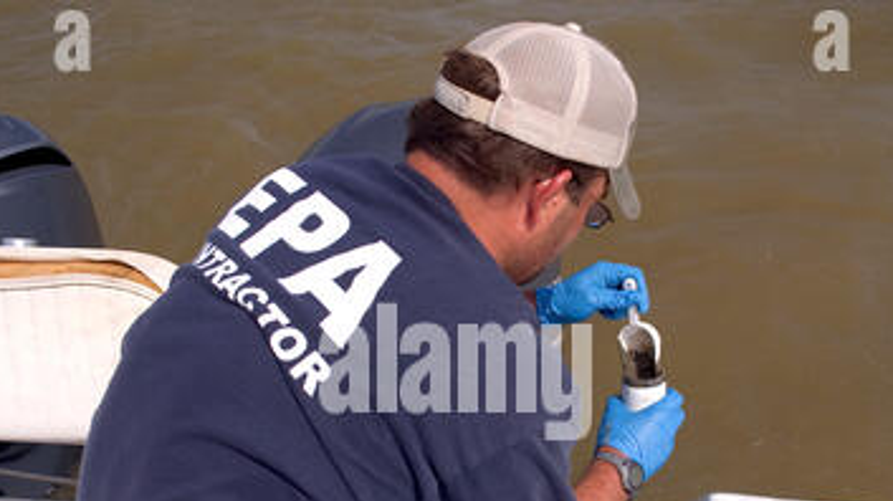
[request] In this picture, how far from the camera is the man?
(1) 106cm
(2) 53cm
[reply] (1)
